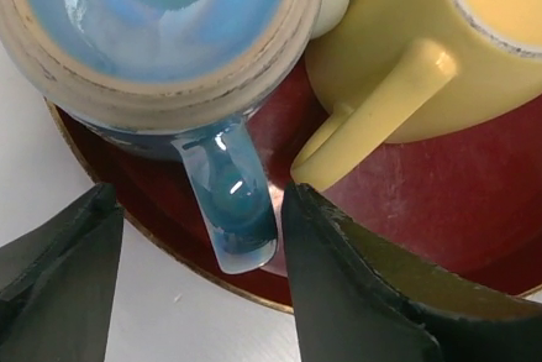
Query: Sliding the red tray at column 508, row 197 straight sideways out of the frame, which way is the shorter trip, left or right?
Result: right
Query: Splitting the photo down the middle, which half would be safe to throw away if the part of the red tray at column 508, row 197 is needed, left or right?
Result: left
